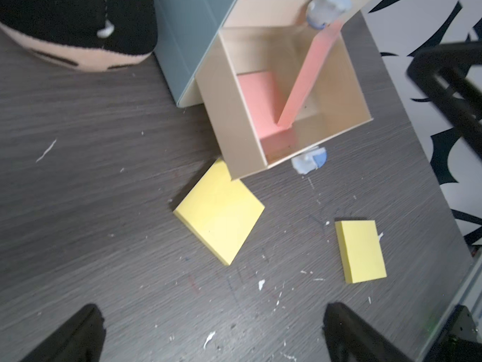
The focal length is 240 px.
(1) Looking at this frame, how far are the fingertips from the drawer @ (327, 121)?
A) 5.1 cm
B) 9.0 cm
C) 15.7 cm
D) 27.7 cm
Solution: D
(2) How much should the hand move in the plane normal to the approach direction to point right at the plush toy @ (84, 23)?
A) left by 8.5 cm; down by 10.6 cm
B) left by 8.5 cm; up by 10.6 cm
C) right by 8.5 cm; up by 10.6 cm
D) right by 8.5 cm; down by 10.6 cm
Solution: B
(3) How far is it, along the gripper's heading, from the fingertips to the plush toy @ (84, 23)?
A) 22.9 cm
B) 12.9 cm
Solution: B
